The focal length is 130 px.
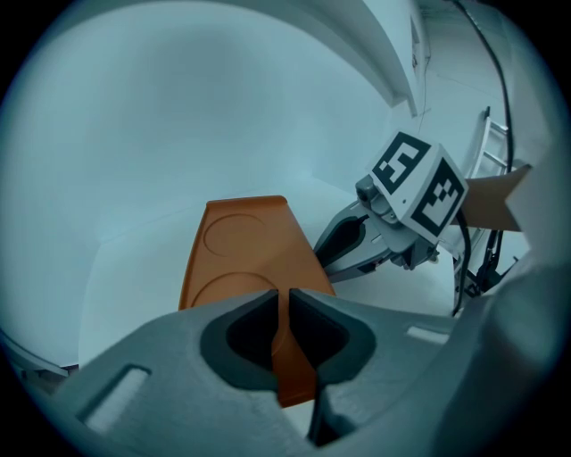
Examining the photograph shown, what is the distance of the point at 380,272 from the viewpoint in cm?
23.7

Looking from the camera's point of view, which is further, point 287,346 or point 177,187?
point 177,187

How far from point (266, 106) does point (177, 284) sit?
47.7 centimetres

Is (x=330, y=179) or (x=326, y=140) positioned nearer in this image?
(x=326, y=140)

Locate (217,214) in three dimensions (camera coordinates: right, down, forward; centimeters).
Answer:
(-9.7, -1.8, 17.7)

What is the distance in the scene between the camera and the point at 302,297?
0.088 m

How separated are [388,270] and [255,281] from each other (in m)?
0.279

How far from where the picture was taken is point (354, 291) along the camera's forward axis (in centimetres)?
21.3

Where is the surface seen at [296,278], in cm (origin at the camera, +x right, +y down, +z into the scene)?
(1.0, 5.0, 12.5)

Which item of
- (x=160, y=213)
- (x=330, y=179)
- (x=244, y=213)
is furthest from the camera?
(x=330, y=179)

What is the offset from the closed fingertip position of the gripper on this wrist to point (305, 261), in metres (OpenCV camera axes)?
(0.013, -0.018, 0.027)

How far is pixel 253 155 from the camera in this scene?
378 millimetres

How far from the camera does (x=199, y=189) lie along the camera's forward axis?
332 mm

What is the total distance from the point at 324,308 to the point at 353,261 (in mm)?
81

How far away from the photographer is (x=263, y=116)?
12.60 inches

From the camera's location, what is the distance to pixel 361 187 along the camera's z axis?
0.133 meters

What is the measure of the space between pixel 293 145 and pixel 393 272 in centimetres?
48.3

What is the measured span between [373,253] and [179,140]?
1.385ft

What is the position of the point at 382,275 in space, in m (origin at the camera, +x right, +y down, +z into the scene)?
(0.197, 0.098, 0.233)

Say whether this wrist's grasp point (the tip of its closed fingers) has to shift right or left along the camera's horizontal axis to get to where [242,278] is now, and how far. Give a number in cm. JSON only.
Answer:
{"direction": "left", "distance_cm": 4.9}

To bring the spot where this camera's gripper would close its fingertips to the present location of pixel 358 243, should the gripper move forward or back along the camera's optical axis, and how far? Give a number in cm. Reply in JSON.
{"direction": "forward", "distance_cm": 3.1}

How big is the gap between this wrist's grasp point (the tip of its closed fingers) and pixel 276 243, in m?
0.057

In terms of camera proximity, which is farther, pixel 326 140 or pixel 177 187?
pixel 326 140

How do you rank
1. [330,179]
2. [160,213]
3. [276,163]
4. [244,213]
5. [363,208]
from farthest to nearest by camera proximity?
[330,179] > [276,163] > [160,213] > [244,213] > [363,208]

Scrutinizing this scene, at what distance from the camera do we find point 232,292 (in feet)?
0.367

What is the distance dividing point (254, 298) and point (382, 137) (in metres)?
1.174

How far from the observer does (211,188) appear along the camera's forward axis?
13.96 inches
